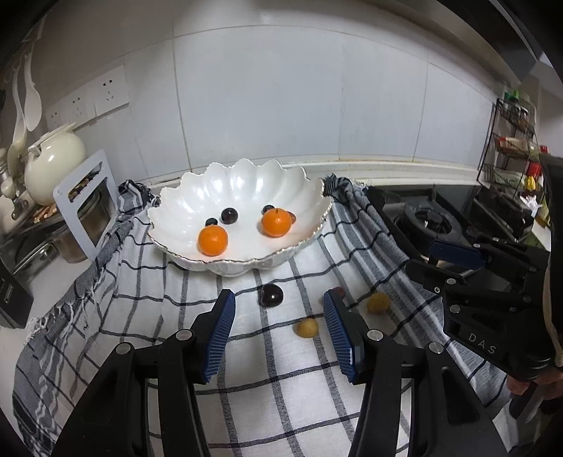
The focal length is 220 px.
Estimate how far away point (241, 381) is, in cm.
18.3
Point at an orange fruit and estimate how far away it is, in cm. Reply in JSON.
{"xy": [214, 238], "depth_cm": 29.1}
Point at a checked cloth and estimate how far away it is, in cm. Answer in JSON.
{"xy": [280, 396], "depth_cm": 17.2}
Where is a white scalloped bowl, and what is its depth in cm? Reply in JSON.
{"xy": [245, 186], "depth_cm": 42.4}
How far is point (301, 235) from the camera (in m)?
0.313
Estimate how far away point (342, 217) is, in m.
0.360
